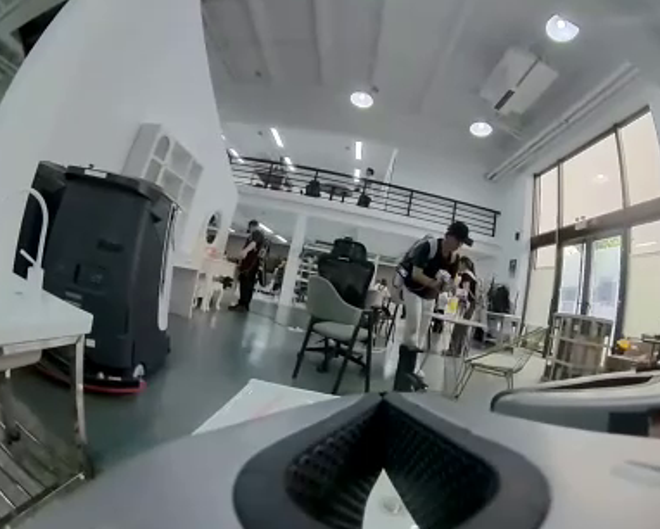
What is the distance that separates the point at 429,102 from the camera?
545.3 cm

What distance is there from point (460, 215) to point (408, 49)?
412.4cm

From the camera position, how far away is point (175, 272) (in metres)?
2.838

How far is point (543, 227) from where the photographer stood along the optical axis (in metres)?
4.467

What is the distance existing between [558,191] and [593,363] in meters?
3.842

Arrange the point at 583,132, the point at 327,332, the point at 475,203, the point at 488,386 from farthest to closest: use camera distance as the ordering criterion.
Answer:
the point at 475,203 → the point at 583,132 → the point at 488,386 → the point at 327,332

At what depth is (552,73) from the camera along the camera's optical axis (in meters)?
2.836

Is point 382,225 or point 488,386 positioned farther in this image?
point 382,225

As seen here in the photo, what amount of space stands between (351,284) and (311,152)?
6.455 metres

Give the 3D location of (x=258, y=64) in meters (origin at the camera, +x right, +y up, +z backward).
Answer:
(-1.940, 4.891, -5.573)

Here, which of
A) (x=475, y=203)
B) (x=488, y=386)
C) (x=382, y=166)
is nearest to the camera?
(x=488, y=386)

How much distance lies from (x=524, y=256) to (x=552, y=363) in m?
3.179

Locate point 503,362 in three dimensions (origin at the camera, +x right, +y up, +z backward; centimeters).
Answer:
(94.3, -55.4, -118.8)

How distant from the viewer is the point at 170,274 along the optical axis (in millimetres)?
1484

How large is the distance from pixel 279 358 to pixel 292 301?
3822 mm

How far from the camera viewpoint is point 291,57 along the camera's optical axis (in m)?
5.400

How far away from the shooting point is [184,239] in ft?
10.204

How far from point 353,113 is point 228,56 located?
3457 mm

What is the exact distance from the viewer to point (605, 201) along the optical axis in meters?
2.853

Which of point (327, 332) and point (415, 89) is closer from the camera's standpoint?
point (327, 332)

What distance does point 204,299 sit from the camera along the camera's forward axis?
351.3cm

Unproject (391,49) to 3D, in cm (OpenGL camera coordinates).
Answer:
(111.3, 456.4, -446.8)

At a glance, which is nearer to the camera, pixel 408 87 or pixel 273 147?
pixel 408 87
